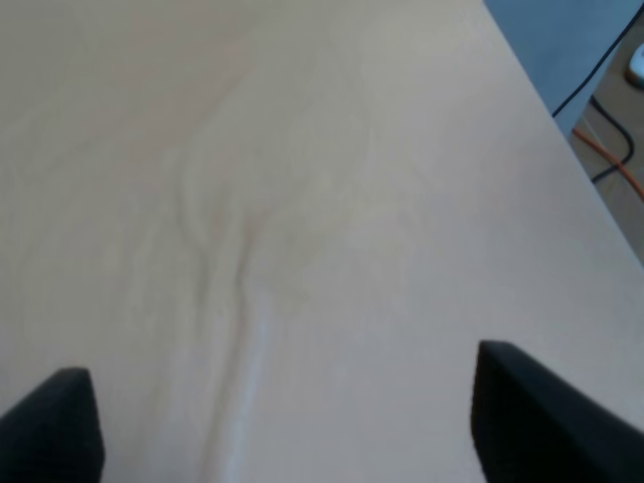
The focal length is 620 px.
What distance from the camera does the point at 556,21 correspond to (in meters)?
0.83

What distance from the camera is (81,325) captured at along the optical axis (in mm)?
389

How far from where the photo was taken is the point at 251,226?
424 mm

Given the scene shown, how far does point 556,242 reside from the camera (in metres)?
0.42

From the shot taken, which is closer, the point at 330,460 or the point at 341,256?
the point at 330,460

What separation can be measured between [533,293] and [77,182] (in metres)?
0.32

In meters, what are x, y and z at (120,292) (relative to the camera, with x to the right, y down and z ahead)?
(-0.134, 0.024, 0.400)

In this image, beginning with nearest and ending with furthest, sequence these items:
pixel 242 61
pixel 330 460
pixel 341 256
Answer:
pixel 330 460 → pixel 341 256 → pixel 242 61

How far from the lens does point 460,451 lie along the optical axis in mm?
353

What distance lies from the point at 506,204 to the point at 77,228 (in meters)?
0.29

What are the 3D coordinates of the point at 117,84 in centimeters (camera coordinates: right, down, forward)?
(-16.5, -13.3, 48.6)

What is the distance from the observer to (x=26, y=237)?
41.9cm

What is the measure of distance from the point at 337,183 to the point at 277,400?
0.530ft

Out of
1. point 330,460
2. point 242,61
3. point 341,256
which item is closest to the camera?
point 330,460

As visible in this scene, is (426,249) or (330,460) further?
(426,249)

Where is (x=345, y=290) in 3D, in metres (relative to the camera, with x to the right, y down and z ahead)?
(0.011, 0.023, 0.401)

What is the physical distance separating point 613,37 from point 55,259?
0.79 meters

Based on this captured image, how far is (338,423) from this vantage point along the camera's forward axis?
359 millimetres

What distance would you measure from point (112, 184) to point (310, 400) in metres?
0.21

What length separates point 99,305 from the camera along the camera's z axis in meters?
0.40

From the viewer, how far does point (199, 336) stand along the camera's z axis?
1.264ft

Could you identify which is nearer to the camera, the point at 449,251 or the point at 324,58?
the point at 449,251

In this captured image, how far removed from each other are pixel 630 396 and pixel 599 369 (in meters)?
0.02
